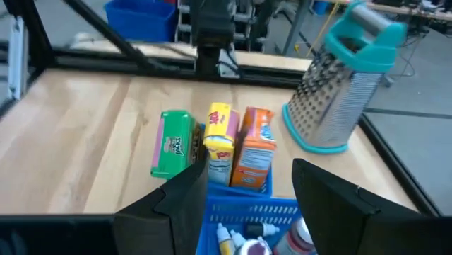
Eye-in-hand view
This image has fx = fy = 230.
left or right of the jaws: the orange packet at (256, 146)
right
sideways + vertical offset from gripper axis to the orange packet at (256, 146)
0.023 m right / 0.057 m down
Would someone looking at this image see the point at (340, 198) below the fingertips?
yes
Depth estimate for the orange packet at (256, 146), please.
0.265 m
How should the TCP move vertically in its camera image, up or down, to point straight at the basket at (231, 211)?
down
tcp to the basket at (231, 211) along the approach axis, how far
0.150 m
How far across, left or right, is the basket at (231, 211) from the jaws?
0.005 m left
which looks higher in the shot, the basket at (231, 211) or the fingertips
the fingertips
